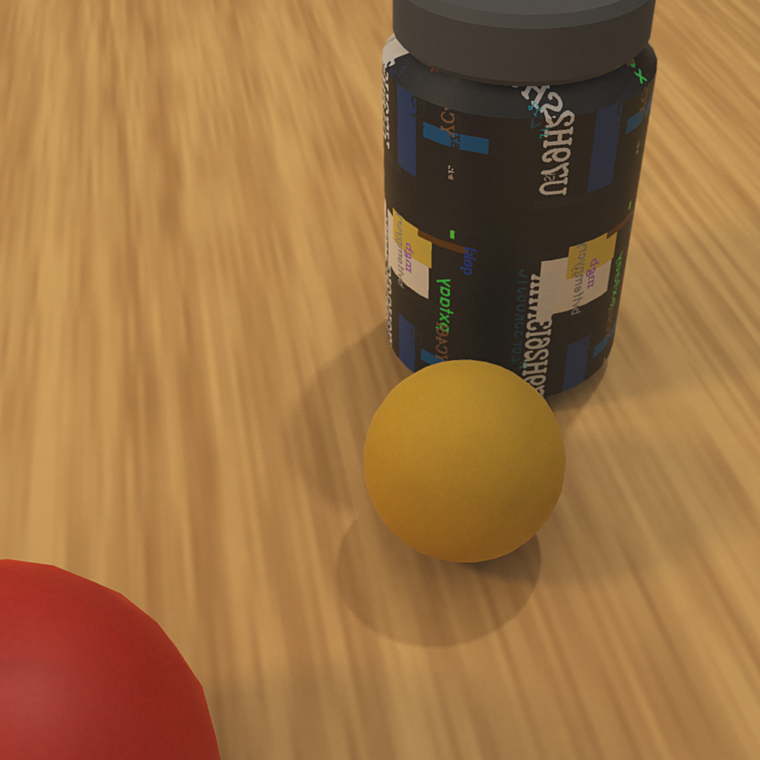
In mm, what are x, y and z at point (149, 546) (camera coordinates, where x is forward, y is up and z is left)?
(246, -38, 53)

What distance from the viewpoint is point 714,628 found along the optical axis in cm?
22.6

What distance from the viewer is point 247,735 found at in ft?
0.686

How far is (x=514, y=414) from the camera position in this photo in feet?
0.711

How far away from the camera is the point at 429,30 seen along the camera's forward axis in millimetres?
220

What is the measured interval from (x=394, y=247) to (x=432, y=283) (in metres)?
0.015

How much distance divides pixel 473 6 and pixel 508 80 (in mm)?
16

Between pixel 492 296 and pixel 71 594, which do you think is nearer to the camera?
pixel 71 594

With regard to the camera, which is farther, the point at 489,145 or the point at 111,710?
the point at 489,145

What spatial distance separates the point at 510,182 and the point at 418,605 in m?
0.093

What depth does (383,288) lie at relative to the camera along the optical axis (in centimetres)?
31.9

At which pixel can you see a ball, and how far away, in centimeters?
[464, 461], 21.2 centimeters

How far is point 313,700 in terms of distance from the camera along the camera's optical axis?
215 millimetres

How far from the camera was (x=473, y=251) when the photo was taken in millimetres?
244

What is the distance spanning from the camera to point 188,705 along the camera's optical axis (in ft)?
0.524

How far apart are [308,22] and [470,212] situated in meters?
0.262

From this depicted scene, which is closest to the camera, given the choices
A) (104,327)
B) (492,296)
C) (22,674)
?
(22,674)

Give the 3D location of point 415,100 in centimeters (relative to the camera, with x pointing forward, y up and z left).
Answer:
(23.0, 6.0, -0.8)
